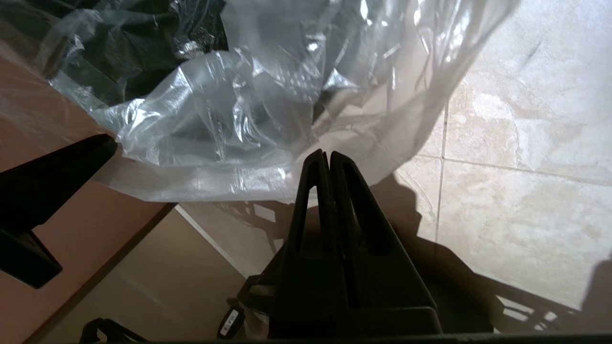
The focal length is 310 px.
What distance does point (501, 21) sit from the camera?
0.290 meters

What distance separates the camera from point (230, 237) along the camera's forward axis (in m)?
1.065

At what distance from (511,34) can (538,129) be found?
0.375 ft

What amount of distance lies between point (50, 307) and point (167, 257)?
590 millimetres

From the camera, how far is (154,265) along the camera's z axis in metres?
1.152

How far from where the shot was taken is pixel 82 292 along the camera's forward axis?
2.102 ft

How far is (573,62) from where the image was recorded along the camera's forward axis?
284mm

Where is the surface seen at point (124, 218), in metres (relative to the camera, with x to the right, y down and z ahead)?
(-0.418, 0.102, 0.702)

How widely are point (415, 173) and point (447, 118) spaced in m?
0.113

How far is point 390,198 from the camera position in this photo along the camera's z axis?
0.539m

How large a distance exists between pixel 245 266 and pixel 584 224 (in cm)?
104.9

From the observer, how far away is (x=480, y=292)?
597 mm

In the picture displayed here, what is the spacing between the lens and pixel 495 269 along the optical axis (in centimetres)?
53.1

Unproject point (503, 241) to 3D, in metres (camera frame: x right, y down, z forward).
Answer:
(0.308, 0.107, 0.481)

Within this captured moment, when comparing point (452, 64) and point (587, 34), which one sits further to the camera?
point (452, 64)

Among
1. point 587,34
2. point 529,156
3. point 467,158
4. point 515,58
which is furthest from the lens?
point 467,158

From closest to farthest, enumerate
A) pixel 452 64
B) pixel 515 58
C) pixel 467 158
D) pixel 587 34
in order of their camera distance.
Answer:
1. pixel 587 34
2. pixel 515 58
3. pixel 452 64
4. pixel 467 158

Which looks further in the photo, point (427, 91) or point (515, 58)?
point (427, 91)

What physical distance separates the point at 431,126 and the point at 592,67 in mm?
160

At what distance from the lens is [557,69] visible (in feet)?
0.964

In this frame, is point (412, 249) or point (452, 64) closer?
point (452, 64)

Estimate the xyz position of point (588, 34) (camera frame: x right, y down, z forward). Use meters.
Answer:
(0.245, -0.121, 0.267)

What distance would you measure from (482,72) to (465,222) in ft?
0.840
